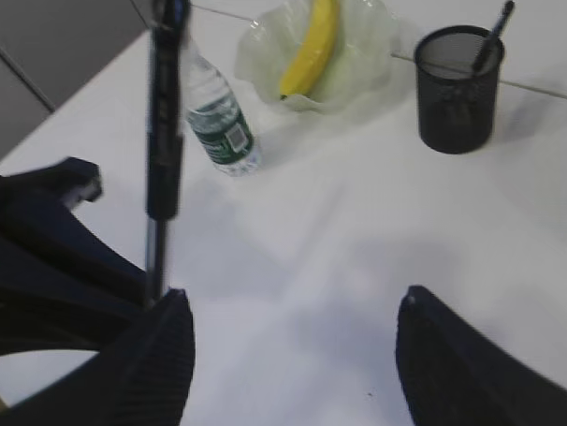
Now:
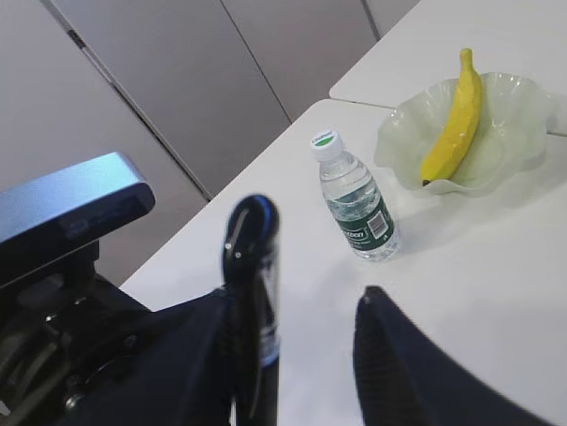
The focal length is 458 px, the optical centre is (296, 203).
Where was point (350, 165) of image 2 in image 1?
[206, 72]
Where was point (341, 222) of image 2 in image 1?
[199, 134]
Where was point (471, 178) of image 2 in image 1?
[326, 96]
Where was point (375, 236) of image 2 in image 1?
[235, 150]
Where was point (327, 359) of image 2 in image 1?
[188, 270]
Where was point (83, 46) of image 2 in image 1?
out of view
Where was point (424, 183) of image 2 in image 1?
[281, 97]
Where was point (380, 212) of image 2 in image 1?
[239, 125]
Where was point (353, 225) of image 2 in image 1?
[212, 137]
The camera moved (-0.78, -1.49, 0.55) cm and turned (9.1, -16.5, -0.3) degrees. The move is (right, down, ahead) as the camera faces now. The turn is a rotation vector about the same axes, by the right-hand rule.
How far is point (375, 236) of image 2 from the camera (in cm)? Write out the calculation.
In image 1: (235, 150)
Lens distortion: small
Corrected for the turn = (235, 150) rotated by (-9.1, 16.5, 0.3) degrees = (368, 223)
Parallax in y = 223 − 236 = -13 px
Pixels from centre = 223 − 203 = 20 px
Depth = (focal length × move down − pixels from centre × move ahead) / parallax = (458 × (-1.49) − 20 × 0.55) / (-13) = (-682.42 − 11) / (-13) = -693.42 / (-13) = 53.3 cm
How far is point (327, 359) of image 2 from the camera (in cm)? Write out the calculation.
In image 1: (188, 270)
Lens distortion: small
Corrected for the turn = (188, 270) rotated by (-9.1, 16.5, 0.3) degrees = (320, 344)
Parallax in y = 344 − 359 = -15 px
Pixels from centre = 344 − 203 = 141 px
Depth = (focal length × move down − pixels from centre × move ahead) / parallax = (458 × (-1.49) − 141 × 0.55) / (-15) = (-682.42 − 77.55) / (-15) = -759.97 / (-15) = 50.7 cm
